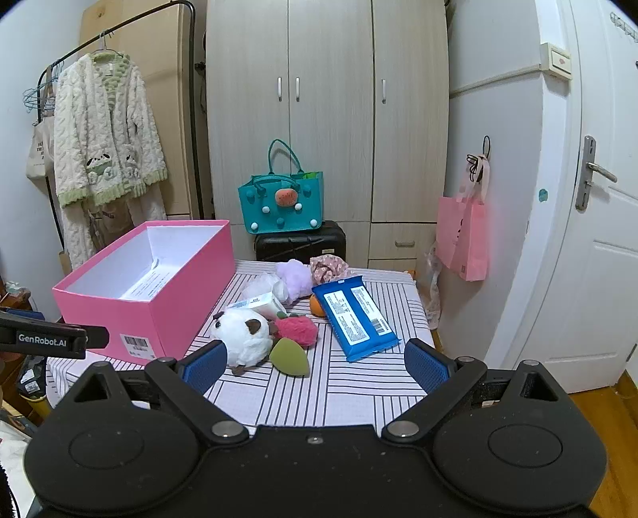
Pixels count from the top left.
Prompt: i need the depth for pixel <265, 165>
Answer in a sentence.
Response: Measured from the camera, pixel <265, 165> is 118.3 centimeters away.

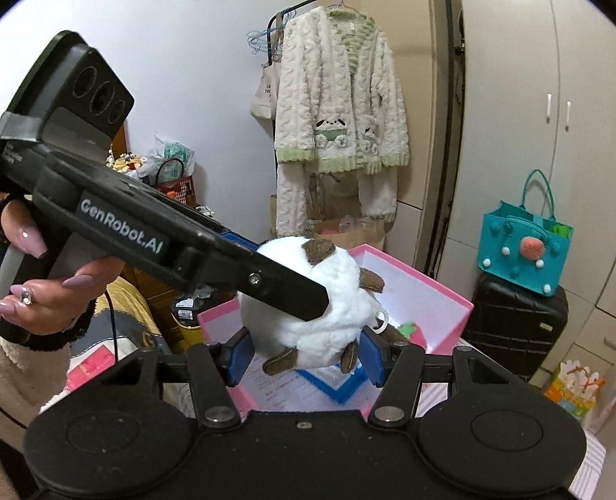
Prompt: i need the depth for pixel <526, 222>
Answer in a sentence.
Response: Measured from the camera, pixel <526, 222> is 63.8 centimeters away.

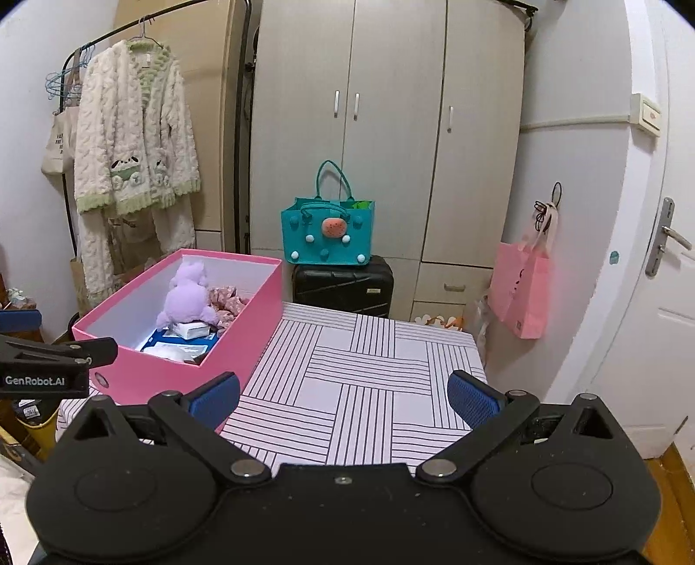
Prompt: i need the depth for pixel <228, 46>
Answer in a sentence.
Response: Measured from the camera, pixel <228, 46> is 96.5 centimeters away.

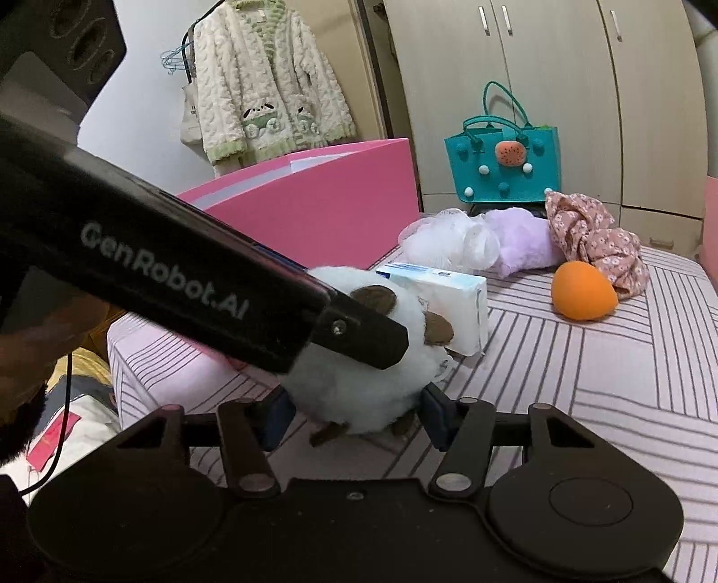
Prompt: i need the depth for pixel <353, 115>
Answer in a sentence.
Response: Measured from the camera, pixel <353, 115> is 116.3 centimeters away.

